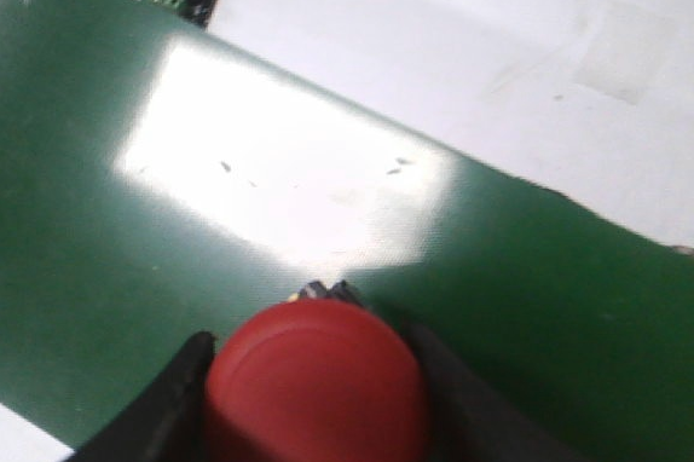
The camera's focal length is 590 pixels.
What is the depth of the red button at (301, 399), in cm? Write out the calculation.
Physical span ≈ 3.4 cm
Endpoints: (206, 399), (427, 399)
Span in the image = 427 - 206 = 221 px
Distance = focal length · physical span / span in the image = 590 · 3.4 / 221 = 9.1 cm
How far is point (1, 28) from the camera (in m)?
0.228
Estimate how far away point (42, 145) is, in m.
0.219
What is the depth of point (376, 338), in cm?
9.4
